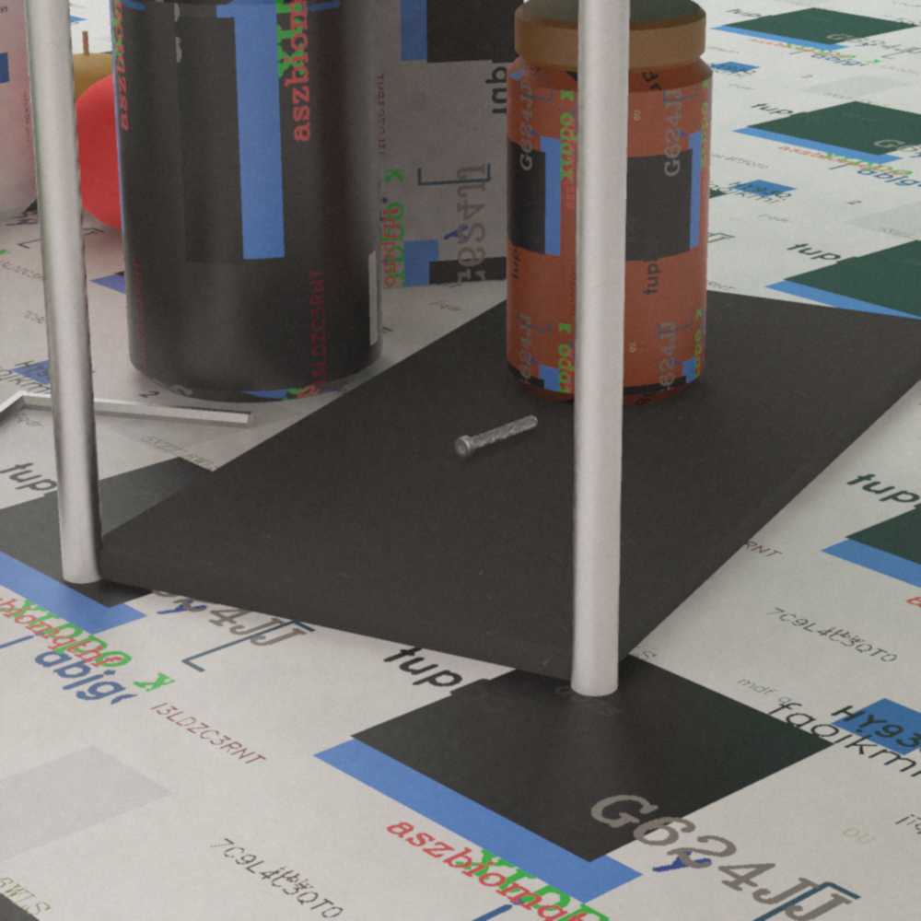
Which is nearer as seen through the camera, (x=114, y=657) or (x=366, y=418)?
(x=114, y=657)

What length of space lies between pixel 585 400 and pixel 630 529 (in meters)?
0.111

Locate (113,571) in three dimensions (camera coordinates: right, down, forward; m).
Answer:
(-0.094, 0.030, 0.668)

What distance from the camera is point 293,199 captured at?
2.554 ft

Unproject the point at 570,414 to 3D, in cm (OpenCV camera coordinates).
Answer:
(3.4, -1.4, 76.8)

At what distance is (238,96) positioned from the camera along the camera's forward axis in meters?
0.763

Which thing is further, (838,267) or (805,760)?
(838,267)

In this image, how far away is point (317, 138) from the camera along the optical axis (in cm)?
77.6

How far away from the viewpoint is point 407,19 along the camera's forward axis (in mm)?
891

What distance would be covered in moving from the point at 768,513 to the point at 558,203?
119 millimetres

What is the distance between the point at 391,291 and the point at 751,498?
257 mm

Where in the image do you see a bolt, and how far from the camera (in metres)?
(493, 436), 0.739 metres

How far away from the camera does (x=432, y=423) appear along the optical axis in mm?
762

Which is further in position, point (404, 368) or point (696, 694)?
point (404, 368)

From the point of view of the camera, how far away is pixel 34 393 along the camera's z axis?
0.800 m

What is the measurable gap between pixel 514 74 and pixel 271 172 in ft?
0.272

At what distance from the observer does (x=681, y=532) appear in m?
0.678

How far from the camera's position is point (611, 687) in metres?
0.603
